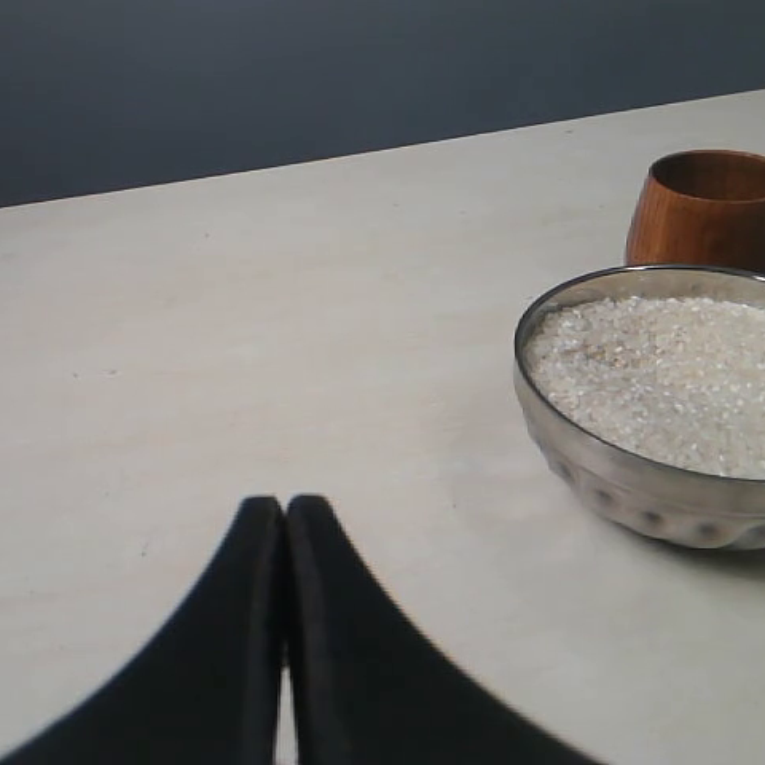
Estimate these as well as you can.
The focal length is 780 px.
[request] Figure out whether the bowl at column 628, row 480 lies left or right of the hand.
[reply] The bowl at column 628, row 480? right.
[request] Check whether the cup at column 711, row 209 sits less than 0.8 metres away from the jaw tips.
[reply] yep
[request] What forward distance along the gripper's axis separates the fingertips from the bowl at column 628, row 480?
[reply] I'd say 139 millimetres.
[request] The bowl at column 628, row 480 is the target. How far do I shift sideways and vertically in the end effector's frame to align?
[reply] Move 121 millimetres to the right and 67 millimetres down.
